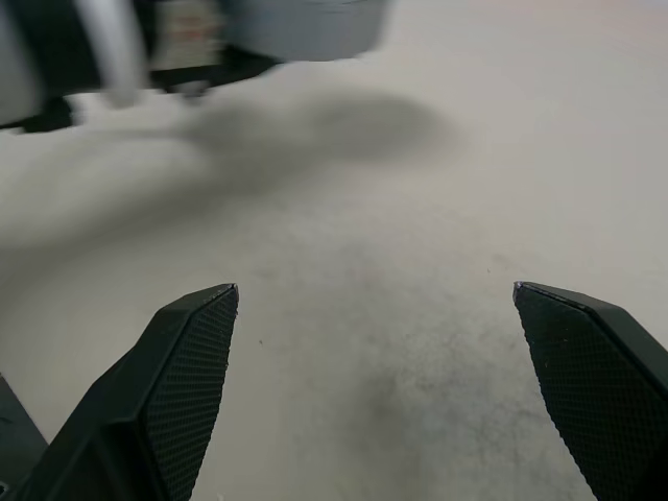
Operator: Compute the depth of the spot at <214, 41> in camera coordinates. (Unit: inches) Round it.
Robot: Looks like 6 in.
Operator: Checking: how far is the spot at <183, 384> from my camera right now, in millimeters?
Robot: 69 mm or so.
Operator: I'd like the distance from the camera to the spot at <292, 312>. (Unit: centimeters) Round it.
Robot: The spot at <292, 312> sits about 17 cm away.
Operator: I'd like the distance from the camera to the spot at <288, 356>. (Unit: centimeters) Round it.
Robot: The spot at <288, 356> sits about 16 cm away.
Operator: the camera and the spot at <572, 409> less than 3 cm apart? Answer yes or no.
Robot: No.
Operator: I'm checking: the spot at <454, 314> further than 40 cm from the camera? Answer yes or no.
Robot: No.
